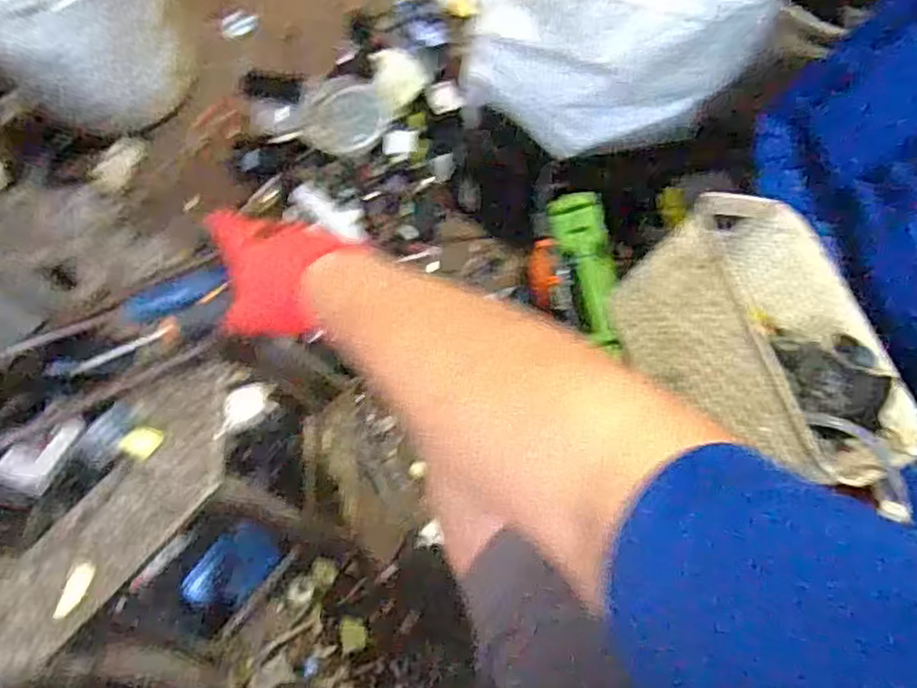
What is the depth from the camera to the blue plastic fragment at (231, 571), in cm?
80.9
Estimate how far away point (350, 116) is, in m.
1.031
